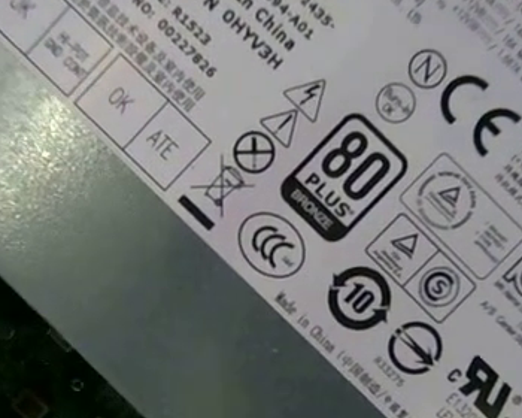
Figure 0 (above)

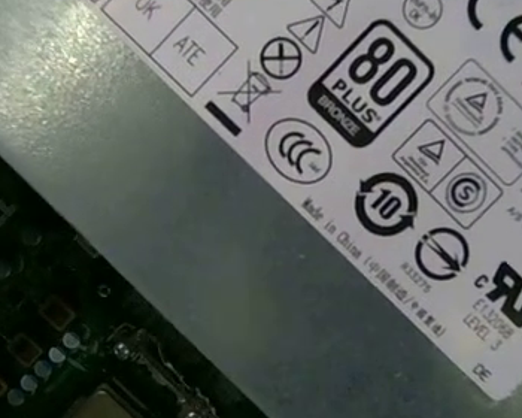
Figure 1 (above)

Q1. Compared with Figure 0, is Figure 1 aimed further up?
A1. no

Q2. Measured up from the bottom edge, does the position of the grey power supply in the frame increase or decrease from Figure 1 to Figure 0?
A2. decrease

